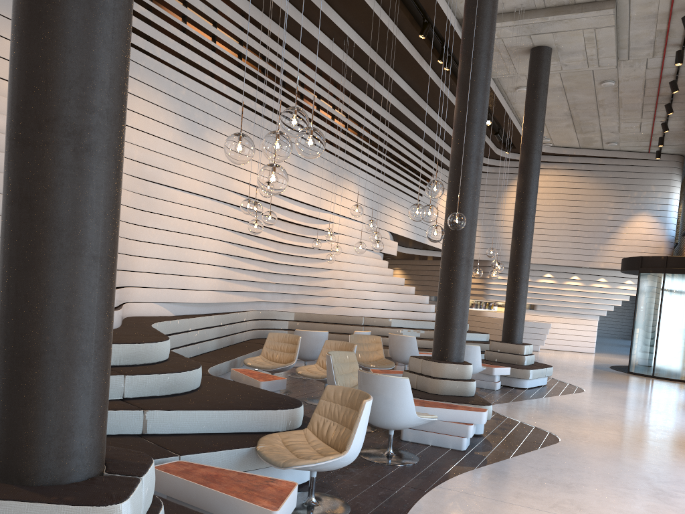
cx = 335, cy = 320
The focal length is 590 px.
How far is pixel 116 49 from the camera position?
1985 millimetres

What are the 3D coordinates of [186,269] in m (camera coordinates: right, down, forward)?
(-1.95, -0.67, 7.73)

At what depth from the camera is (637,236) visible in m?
17.5

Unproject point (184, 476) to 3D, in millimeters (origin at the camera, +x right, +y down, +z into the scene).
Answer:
(-813, 838, 3182)

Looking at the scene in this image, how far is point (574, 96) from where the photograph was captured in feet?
43.1

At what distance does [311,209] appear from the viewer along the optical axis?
1064cm

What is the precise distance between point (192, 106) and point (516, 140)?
11.4 metres

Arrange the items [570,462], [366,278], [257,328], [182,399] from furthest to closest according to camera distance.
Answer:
[366,278], [257,328], [570,462], [182,399]

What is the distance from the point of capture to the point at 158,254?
724 cm

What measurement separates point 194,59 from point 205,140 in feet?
3.23

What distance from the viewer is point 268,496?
117 inches

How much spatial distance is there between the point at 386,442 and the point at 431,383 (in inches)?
44.6

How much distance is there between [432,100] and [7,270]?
12574mm

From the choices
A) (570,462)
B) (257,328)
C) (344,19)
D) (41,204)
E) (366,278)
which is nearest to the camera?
(41,204)

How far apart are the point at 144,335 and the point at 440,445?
292 centimetres

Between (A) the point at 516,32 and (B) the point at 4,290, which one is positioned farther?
(A) the point at 516,32

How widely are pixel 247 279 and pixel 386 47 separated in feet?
16.0

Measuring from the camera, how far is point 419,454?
537 cm

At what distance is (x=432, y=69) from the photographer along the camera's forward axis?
38.6ft

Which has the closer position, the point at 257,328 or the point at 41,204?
the point at 41,204

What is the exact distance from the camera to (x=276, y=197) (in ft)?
31.3

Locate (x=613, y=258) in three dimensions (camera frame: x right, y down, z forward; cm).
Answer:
(830, -186, 1764)

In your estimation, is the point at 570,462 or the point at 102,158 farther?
the point at 570,462
